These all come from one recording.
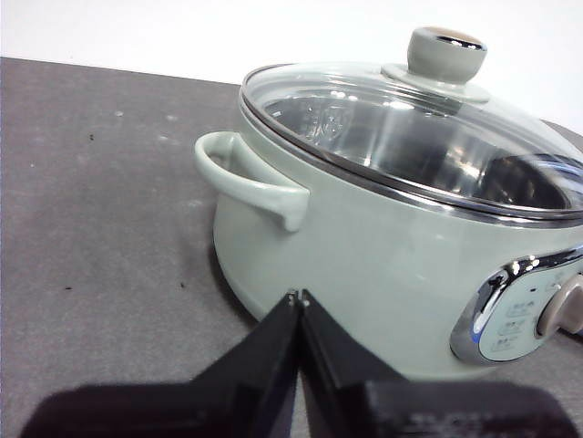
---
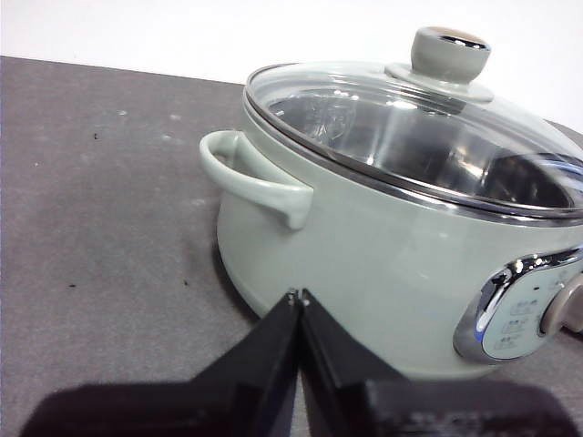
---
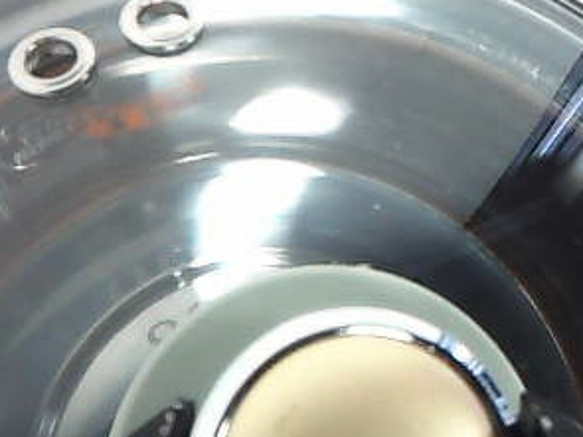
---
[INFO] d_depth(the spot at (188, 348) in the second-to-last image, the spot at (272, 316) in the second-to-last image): 6in
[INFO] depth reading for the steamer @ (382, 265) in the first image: 7in
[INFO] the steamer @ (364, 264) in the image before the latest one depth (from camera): 8in
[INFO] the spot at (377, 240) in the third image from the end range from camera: 7in
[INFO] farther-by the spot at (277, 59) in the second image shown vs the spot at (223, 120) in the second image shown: 7in
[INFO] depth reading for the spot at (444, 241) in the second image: 7in
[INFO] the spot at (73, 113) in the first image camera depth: 20in
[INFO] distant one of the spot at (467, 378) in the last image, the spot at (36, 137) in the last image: the spot at (36, 137) in the last image
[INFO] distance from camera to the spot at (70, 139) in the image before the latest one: 18in
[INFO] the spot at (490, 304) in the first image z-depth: 8in
